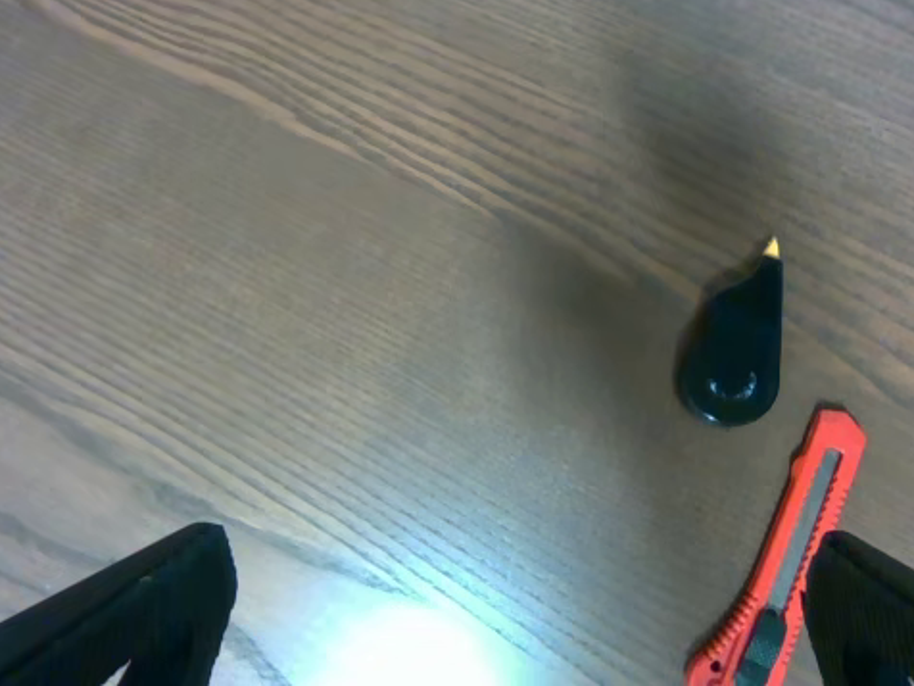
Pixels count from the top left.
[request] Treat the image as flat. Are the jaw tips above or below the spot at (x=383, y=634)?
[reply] Above
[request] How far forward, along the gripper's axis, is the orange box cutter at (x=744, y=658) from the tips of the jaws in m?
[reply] 0.114m
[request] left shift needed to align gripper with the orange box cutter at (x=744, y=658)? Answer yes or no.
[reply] No
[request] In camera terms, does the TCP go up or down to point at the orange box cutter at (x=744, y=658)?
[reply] Down
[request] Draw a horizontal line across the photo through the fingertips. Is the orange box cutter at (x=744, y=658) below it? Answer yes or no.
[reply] Yes
